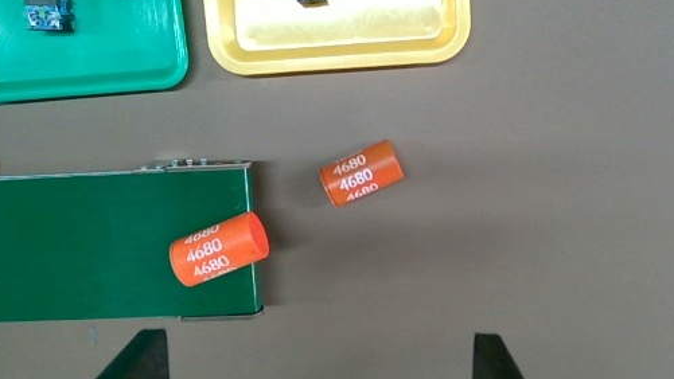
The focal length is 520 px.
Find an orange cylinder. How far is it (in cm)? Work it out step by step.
Pixel: (219, 250)
Opposite edges: (172, 268), (266, 231)
Apparent size = sqrt((266 - 172)^2 + (268 - 231)^2) = 101 px
Actual size: about 9.5 cm
Depth = focal length * actual size / apparent size = 520 * 9.5 / 101 = 48.9 cm
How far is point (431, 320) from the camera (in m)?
0.600
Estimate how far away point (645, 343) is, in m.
0.601
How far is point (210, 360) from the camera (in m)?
0.611
